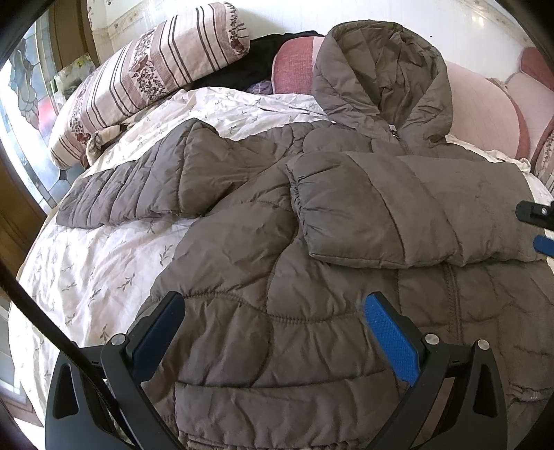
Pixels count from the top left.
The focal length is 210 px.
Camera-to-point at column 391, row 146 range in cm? 27
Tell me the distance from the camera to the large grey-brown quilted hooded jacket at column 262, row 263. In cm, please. 15
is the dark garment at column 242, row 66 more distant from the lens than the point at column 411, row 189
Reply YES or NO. YES
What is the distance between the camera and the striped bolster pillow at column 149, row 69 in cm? 35
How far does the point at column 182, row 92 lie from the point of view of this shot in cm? 44
